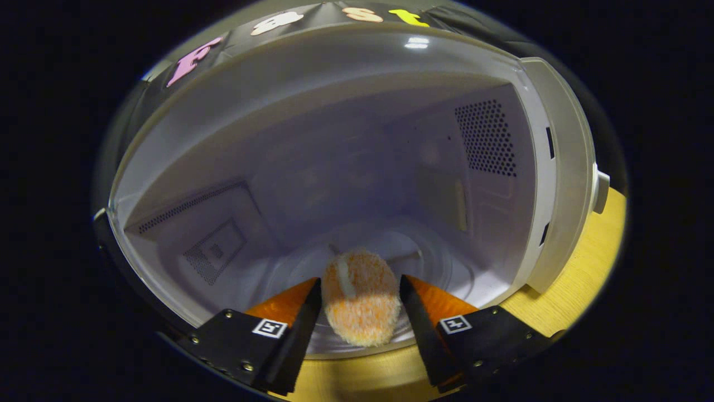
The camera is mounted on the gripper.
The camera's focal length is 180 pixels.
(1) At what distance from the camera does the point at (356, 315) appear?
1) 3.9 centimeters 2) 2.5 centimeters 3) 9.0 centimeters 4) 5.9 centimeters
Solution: 3
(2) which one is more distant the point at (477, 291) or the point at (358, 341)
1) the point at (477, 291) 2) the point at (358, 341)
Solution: 1
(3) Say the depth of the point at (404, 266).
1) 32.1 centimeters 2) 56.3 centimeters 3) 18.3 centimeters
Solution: 3
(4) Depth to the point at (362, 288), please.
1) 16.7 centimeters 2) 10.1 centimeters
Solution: 2
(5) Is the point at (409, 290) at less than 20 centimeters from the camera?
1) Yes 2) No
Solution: 1
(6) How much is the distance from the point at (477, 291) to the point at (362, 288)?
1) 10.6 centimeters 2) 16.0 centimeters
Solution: 1
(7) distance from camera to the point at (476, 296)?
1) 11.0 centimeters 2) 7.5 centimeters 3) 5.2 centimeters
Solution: 1
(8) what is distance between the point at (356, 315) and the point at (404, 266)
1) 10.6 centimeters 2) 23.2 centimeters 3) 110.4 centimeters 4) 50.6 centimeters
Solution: 1
